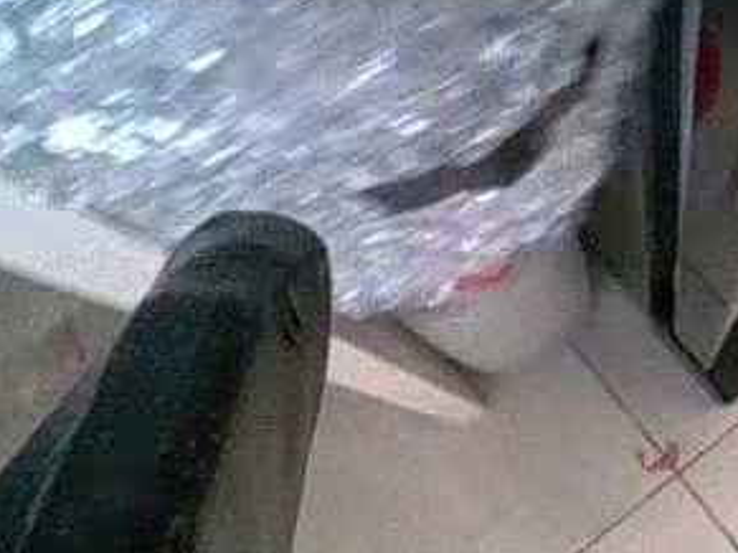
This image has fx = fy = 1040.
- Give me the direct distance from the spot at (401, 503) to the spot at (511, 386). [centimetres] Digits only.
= 10.2
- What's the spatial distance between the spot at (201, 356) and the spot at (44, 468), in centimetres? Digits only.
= 1.2
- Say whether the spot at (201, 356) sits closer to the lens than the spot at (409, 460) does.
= Yep
